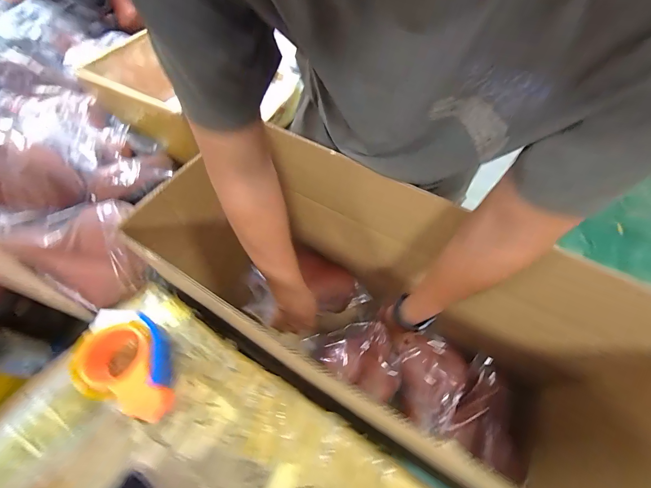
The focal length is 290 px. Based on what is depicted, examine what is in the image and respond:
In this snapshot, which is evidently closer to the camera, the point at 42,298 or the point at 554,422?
the point at 42,298

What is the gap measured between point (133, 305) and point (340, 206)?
1.349 ft

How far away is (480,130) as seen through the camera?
11.58 inches

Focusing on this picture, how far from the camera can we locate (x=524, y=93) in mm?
244

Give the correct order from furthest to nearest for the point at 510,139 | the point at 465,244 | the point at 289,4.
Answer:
the point at 465,244
the point at 510,139
the point at 289,4

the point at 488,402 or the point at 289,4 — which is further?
the point at 488,402

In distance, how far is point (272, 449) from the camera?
15.43 inches

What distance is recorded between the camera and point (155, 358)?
39.2 centimetres

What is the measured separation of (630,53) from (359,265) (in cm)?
58.2

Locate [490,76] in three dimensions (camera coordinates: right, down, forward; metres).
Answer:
(0.143, -0.145, 0.251)

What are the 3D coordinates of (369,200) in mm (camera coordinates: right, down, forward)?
(86, -85, 574)

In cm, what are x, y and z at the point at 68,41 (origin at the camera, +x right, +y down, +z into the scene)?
(-64.8, -51.1, 74.0)

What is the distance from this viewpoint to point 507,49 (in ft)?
0.713

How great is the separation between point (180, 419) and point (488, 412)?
64.1 cm

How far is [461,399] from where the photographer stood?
0.682 m

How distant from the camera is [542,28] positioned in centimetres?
19.2

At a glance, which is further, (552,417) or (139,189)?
(552,417)

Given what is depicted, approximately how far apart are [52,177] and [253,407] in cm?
50.2

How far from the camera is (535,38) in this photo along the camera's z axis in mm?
200

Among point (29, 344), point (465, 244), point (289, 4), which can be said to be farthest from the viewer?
point (29, 344)

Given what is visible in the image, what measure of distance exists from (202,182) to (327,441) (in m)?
0.438

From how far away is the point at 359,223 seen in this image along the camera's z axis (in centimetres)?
61.4

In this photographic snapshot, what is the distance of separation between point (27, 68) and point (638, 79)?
3.649 feet
